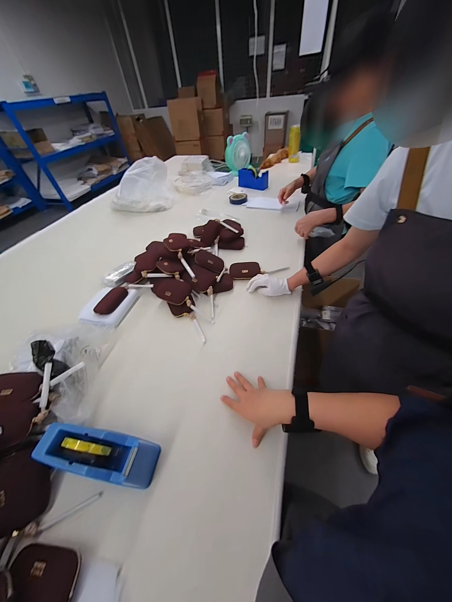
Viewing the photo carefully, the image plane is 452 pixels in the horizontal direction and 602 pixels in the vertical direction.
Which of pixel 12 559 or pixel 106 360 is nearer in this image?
pixel 12 559

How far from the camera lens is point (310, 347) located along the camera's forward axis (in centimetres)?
99.4

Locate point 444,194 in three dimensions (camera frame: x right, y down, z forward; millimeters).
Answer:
(356, -172, 333)

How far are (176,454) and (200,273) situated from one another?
0.518m

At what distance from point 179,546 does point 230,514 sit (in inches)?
3.77

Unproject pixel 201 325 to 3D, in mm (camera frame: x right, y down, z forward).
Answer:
(-77, 77, 640)

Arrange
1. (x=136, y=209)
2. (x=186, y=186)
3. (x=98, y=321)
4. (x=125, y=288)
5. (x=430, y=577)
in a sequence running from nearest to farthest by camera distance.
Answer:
(x=430, y=577), (x=98, y=321), (x=125, y=288), (x=136, y=209), (x=186, y=186)

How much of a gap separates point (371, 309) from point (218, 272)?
0.484m

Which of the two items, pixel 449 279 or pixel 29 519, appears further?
pixel 29 519

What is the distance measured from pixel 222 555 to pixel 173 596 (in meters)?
0.085

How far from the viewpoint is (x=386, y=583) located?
0.220 meters

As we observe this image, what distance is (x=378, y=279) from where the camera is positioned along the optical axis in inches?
17.00

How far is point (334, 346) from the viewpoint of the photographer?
70.4cm

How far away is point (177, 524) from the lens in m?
0.371

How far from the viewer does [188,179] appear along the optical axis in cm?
143.5

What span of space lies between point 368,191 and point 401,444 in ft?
1.500

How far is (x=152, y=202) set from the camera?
1.264 m

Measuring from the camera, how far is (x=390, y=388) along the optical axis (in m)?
0.536

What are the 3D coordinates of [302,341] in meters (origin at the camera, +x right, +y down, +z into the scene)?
(0.380, 0.202, 1.016)

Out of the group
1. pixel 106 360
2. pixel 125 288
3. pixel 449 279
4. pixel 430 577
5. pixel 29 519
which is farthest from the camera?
pixel 125 288

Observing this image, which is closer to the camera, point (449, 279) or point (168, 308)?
point (449, 279)

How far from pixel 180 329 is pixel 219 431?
11.74 inches

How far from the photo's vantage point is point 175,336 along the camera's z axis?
62.6 centimetres
